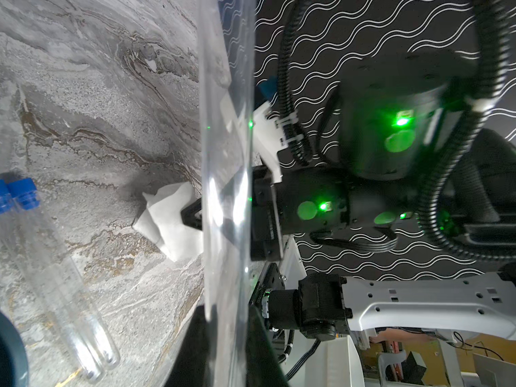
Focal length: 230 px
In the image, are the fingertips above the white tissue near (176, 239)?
No.
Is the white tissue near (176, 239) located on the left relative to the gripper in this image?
Yes.
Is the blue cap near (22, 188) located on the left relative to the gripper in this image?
Yes.
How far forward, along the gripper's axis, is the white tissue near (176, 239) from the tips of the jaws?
15.5 cm.
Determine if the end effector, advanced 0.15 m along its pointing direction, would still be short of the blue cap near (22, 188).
No.
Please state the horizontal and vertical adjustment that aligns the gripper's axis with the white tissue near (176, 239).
Left 6.2 cm, then down 7.9 cm.
